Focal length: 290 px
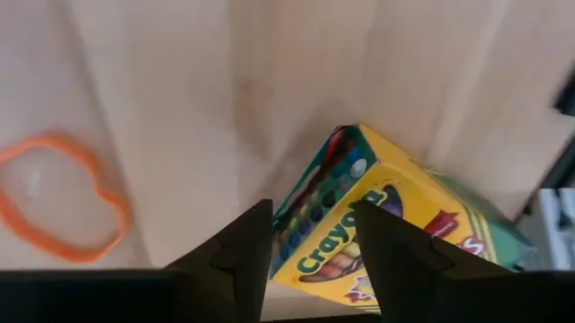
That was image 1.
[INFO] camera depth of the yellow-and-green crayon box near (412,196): 104 millimetres
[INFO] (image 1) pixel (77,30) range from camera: 87 millimetres
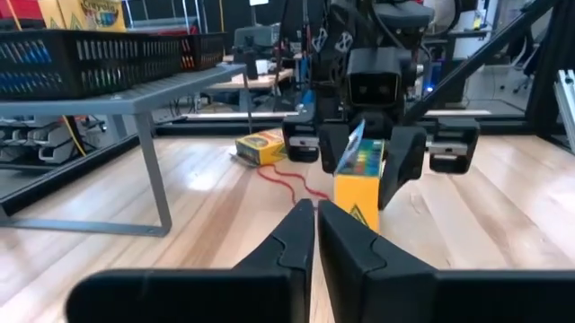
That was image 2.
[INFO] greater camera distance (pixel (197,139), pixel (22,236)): pixel (197,139)
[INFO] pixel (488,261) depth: 238 millimetres
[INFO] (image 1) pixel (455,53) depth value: 103 millimetres
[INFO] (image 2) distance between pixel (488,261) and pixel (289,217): 231 millimetres
